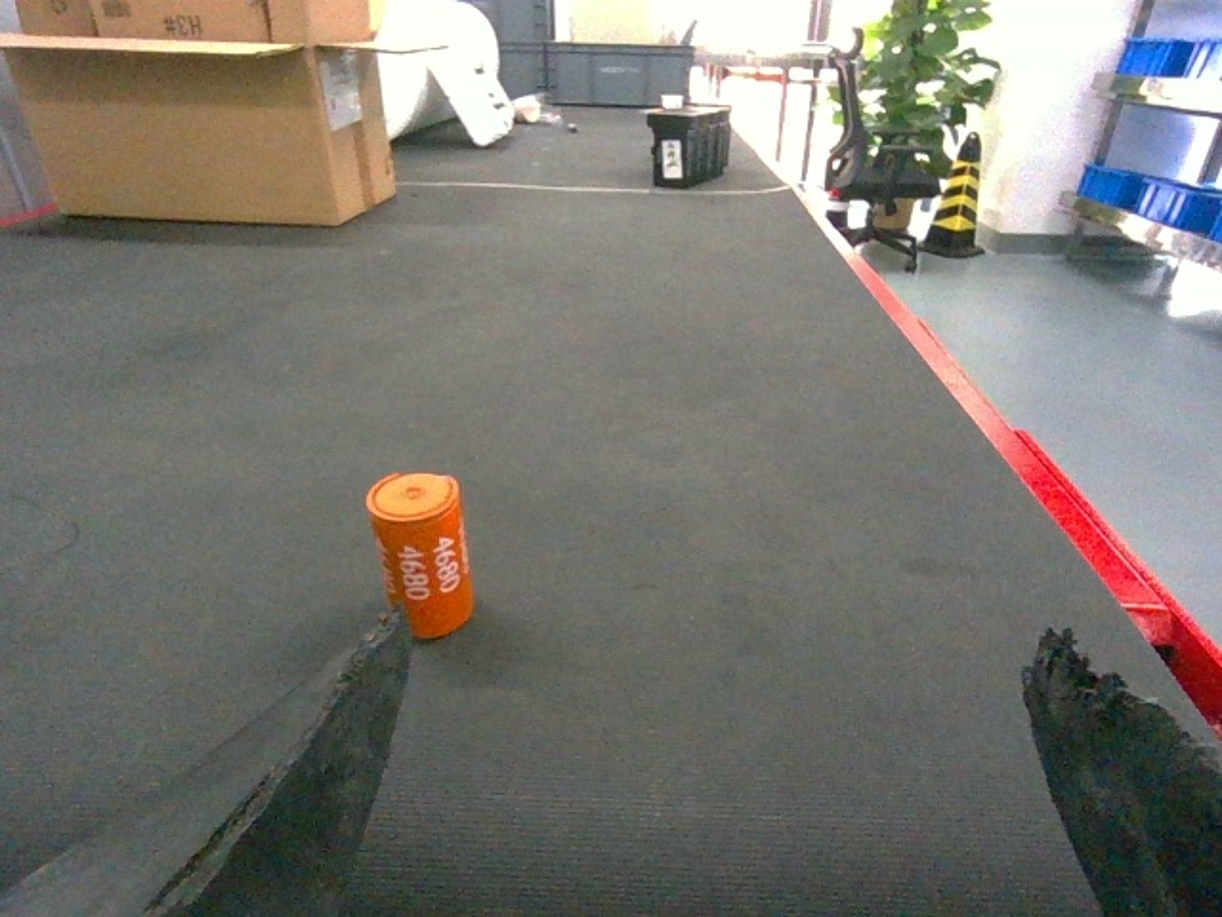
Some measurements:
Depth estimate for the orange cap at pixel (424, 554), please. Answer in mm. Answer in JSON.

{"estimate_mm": 376}

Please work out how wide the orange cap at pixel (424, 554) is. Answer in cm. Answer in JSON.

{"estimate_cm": 4.1}

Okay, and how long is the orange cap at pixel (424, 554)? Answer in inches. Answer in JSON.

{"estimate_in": 3.5}

